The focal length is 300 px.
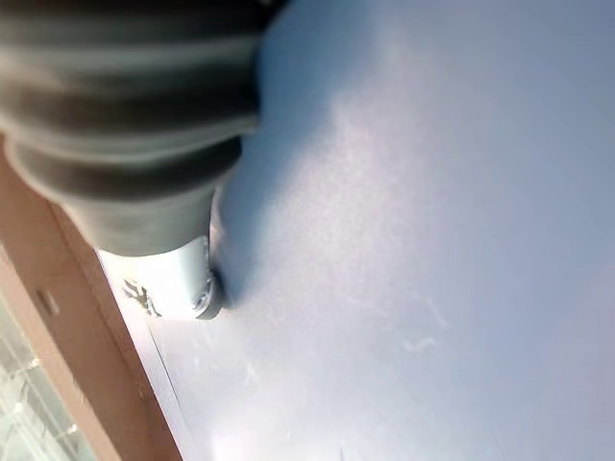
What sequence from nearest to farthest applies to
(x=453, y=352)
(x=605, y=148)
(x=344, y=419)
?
(x=605, y=148), (x=453, y=352), (x=344, y=419)

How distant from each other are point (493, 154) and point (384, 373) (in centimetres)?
5.4

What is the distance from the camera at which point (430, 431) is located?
0.088 metres

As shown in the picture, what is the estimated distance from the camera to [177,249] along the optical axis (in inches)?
3.22

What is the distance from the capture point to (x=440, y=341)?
0.202ft

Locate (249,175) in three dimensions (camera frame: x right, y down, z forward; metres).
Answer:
(-0.011, -0.018, 0.076)

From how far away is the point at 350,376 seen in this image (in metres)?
0.082

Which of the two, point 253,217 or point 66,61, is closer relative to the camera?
point 66,61

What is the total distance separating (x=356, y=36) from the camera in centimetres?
5.0

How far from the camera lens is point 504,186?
0.148 feet

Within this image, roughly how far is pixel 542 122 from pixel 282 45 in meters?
0.045

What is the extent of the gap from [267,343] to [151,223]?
0.173 ft

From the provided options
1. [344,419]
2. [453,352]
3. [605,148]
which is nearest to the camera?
[605,148]

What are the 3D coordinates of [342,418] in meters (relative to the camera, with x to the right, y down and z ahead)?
(0.016, 0.056, 0.099)

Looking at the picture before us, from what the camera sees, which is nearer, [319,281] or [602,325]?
[602,325]

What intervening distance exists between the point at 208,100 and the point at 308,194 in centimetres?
2.8

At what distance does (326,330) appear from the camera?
0.081m

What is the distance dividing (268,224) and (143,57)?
4.2 cm

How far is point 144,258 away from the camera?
0.268ft

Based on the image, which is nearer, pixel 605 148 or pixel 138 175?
pixel 605 148

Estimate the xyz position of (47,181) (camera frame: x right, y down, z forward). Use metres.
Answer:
(-0.050, -0.013, 0.061)

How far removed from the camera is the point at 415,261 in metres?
0.058
